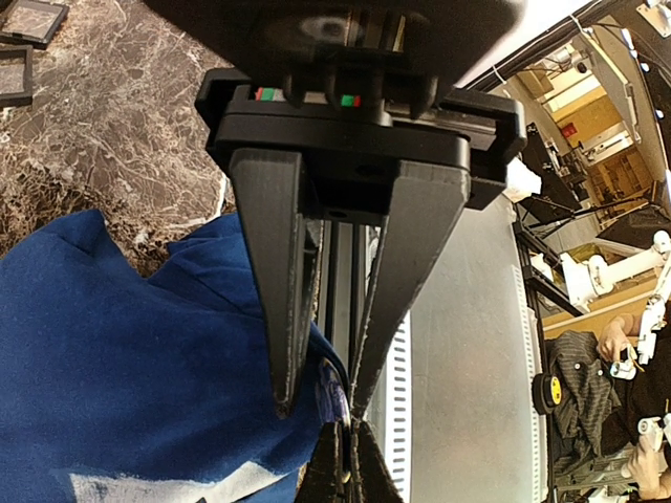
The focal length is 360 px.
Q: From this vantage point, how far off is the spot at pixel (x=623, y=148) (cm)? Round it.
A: Looks like 351 cm.
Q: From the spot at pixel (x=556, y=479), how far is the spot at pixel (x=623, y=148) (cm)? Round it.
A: Just about 486 cm.
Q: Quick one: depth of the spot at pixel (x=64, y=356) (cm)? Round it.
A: Depth: 14 cm.
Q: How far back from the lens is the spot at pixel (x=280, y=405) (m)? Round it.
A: The spot at pixel (x=280, y=405) sits about 0.11 m away.
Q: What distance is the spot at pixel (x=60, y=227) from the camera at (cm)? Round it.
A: Close to 18 cm.
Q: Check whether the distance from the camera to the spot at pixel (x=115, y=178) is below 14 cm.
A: No.
